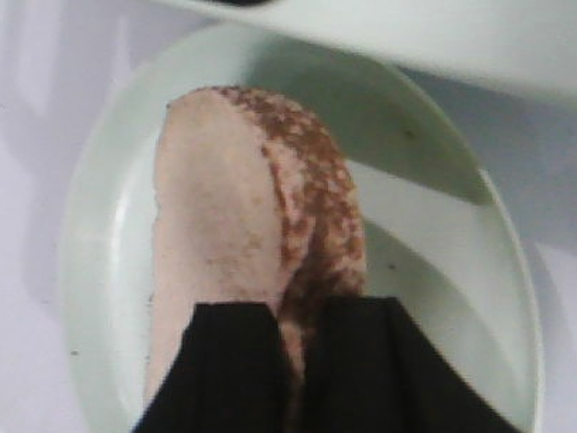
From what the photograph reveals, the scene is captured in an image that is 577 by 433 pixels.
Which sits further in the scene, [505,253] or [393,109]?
[393,109]

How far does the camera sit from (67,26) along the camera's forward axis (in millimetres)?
301

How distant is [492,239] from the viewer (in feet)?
0.61

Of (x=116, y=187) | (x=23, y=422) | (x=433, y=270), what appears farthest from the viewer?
(x=23, y=422)

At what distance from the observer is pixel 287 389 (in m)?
0.11

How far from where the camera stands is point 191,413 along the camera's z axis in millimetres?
86

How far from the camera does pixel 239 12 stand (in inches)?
6.61

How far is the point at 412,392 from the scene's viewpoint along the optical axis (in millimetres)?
88

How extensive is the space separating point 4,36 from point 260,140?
0.26m

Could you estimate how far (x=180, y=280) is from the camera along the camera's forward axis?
154 mm

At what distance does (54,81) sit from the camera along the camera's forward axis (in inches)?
12.16

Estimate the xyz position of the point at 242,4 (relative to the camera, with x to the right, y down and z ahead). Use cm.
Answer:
(-1.1, -5.1, 16.6)

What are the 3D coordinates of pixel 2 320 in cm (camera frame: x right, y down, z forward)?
(-13.8, 5.0, 34.0)

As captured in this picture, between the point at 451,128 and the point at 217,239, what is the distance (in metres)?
0.07

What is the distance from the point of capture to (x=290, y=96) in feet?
0.74

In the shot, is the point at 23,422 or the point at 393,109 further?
the point at 23,422

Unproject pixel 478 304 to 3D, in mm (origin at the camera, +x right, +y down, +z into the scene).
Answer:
(52, 24, 194)

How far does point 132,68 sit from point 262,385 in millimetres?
212

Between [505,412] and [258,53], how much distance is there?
0.410 feet

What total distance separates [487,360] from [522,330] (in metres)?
0.02

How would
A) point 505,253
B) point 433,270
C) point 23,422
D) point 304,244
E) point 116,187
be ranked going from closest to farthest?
1. point 304,244
2. point 505,253
3. point 433,270
4. point 116,187
5. point 23,422

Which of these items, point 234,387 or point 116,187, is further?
point 116,187
